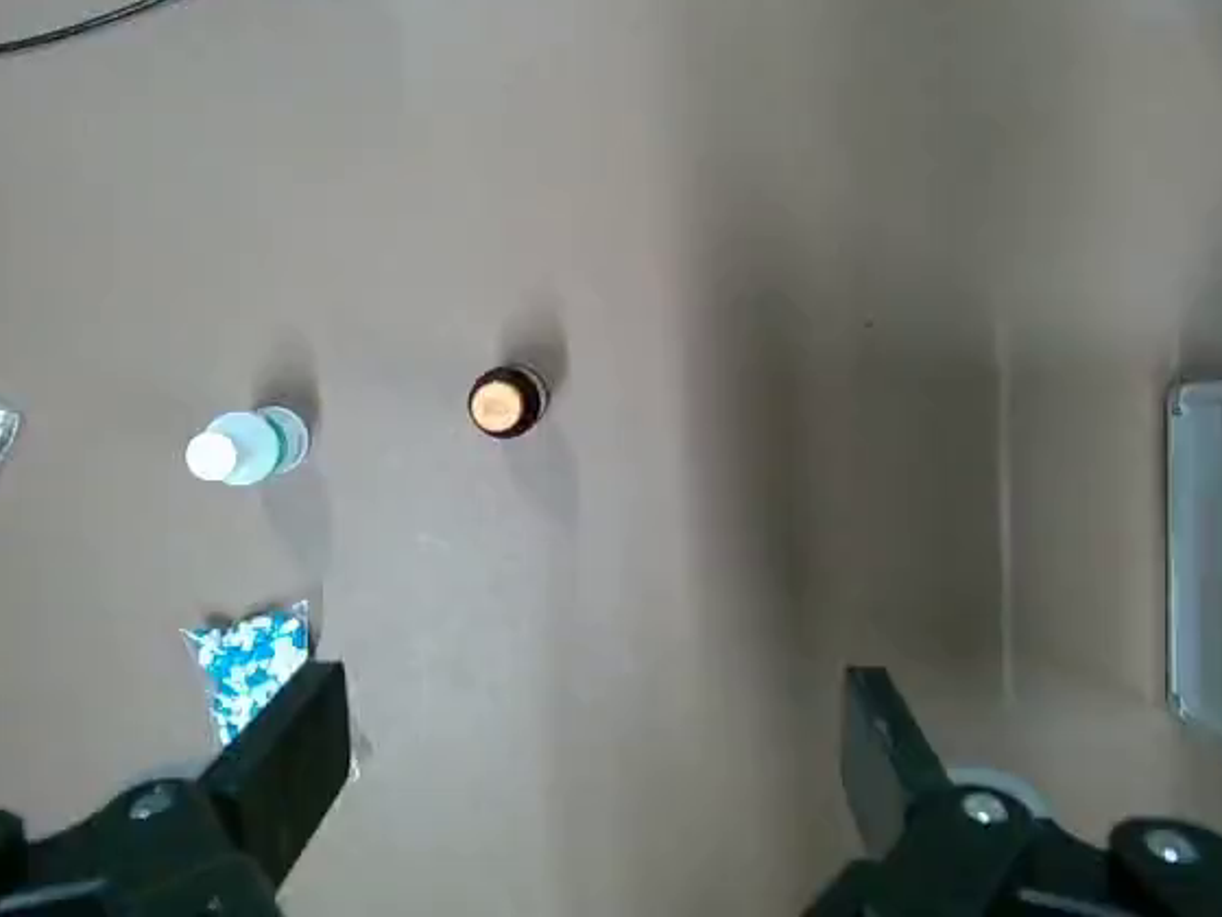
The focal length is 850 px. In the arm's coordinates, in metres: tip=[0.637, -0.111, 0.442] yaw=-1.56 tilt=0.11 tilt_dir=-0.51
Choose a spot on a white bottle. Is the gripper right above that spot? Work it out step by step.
White bottle: at (241, 448)
Going straight down, the gripper lands at: (610, 456)
Gap right in the picture ≈ -0.222 m
Gap up in the picture ≈ 0.014 m
Picture right, in the arm's axes = (cos(yaw), sin(yaw)) = (cos(-1.56), sin(-1.56)) = (0.011, -1.000)
Picture up, in the arm's axes = (-sin(yaw), cos(yaw)) = (1.000, 0.011)
Move = gap right × picture right + gap up × picture up = -0.222 × (0.011, -1.000) + 0.014 × (1.000, 0.011) = (0.012, 0.222) m
Target = tip + move = (0.637, -0.111) + (0.012, 0.222) = (0.649, 0.111) m
Length of the move = √(0.012² + 0.222²) = 0.222 m
Lined up (within 0.02 m)? 0.222 ≥ 0.02, so no
